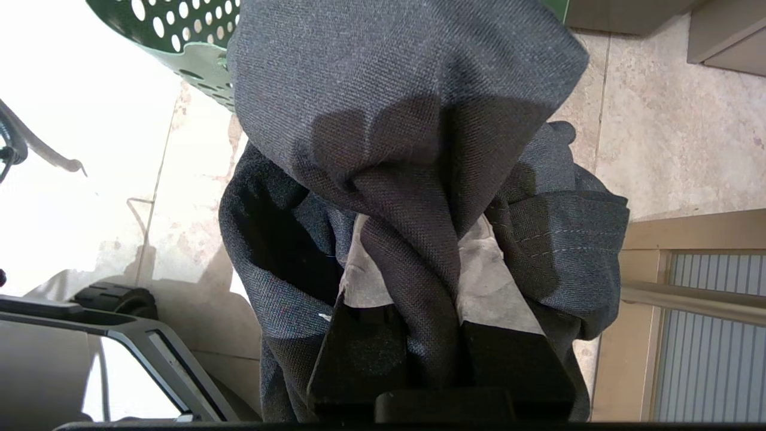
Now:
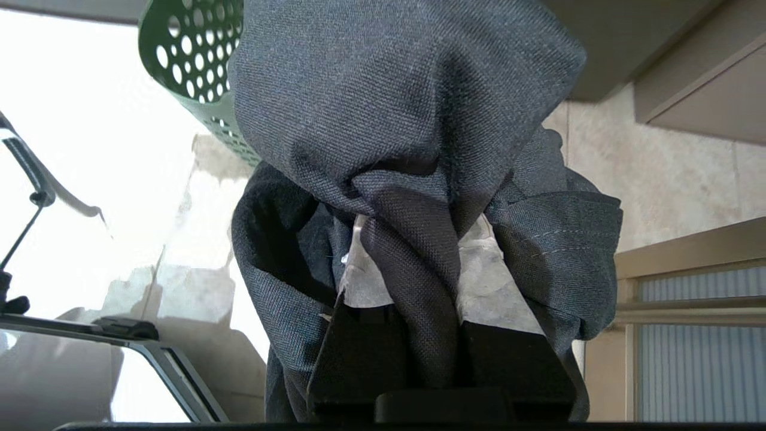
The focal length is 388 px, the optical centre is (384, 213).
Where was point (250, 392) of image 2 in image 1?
[251, 357]
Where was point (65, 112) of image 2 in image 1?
[28, 49]
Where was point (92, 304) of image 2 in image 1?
[84, 266]
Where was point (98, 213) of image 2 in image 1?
[79, 167]
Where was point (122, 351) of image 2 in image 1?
[100, 340]
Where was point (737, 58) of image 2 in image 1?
out of view
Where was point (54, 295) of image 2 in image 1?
[42, 256]
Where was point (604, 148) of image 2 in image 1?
[646, 94]
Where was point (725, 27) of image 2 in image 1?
out of view
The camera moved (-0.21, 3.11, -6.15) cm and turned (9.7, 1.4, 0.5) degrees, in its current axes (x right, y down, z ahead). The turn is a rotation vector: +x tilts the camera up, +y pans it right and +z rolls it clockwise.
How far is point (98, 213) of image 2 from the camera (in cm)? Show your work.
In image 1: (79, 167)
Lens distortion: small
Without the rotation = (79, 167) rotated by (-9.7, -1.4, -0.5) degrees = (65, 235)
Disparity in x = 65 - 98 = -33 px
Pixels from centre = 65 - 384 = -319 px
Depth = (focal length * move right - pixels from centre * move ahead) / disparity = (388 * (-0.21) - (-319) * (-6.15)) / (-33) = (-81.48 - 1961.85) / (-33) = -2043.33 / (-33) = 61.9 cm
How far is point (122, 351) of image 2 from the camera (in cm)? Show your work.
In image 1: (100, 340)
Lens distortion: small
Without the rotation = (100, 340) rotated by (-9.7, -1.4, -0.5) degrees = (64, 424)
Disparity in y = 424 - 351 = 73 px
Pixels from centre = 424 - 213 = 211 px
Depth = (focal length * move down - pixels from centre * move ahead) / disparity = (388 * 3.11 - 211 * (-6.15)) / 73 = (1206.68 - (-1297.65)) / 73 = 2504.33 / 73 = 34.3 cm
